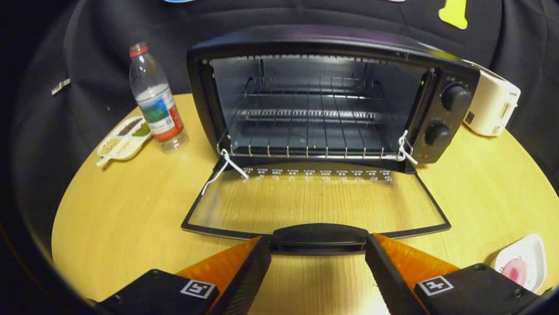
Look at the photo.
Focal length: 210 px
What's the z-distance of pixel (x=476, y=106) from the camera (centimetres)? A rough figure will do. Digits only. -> 32
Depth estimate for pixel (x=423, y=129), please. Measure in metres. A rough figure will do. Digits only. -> 0.22
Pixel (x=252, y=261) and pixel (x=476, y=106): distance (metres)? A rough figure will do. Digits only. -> 0.59
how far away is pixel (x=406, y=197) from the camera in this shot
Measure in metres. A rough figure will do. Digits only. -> 0.24
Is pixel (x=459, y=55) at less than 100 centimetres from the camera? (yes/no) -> yes
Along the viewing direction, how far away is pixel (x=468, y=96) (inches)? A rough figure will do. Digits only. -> 6
